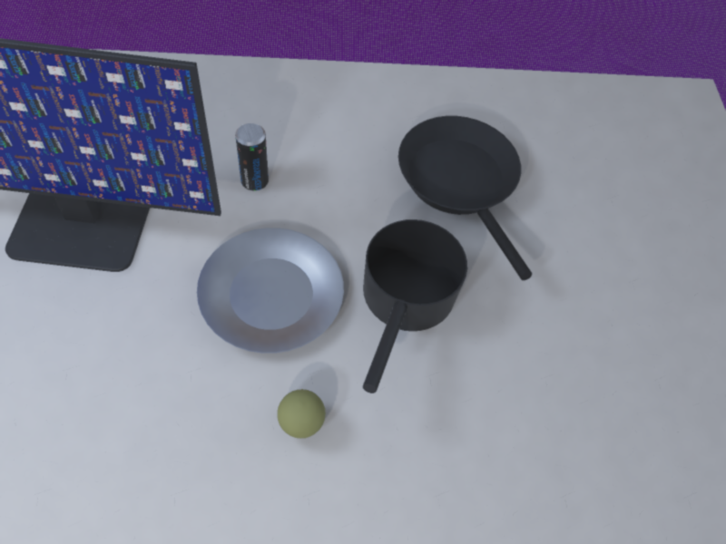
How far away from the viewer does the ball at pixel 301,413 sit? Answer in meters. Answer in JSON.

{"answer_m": 1.01}

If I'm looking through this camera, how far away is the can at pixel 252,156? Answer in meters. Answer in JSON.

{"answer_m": 1.23}

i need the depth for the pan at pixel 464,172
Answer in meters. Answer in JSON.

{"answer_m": 1.37}

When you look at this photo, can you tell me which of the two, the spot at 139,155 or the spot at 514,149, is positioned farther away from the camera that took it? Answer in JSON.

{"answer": "spot at 514,149"}

